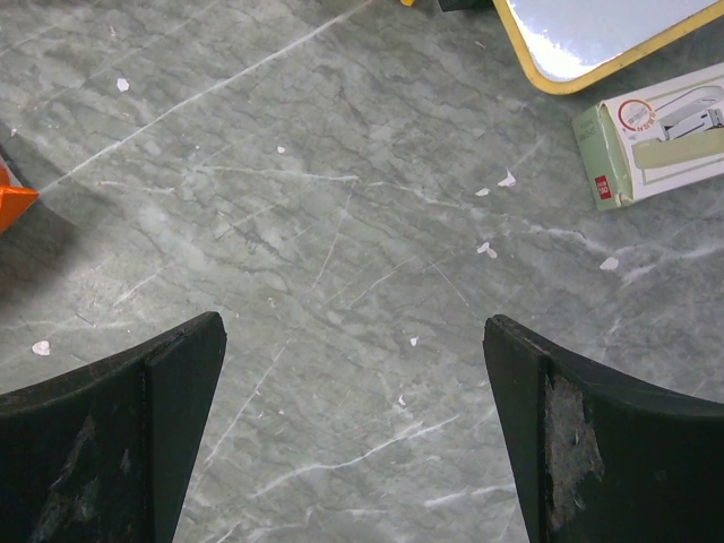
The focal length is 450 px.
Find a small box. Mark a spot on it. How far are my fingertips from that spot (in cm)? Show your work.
Where the fingertips would meet: at (361, 318), depth: about 14.9 cm
Small box: at (652, 140), depth: about 21.8 cm
Ahead = object depth - fingertip depth = 21.8 - 14.9 = 6.9 cm
Right of the fingertips: about 14.2 cm
Down from the fingertips: about -8.0 cm
Straight-line distance = sqrt(ahead^2 + right^2 + down^2) = sqrt(6.9^2 + 14.2^2 + (-8.0)^2) = 17.7 cm
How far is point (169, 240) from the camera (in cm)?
25.5
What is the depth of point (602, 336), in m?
0.26
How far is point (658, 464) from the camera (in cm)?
6.3
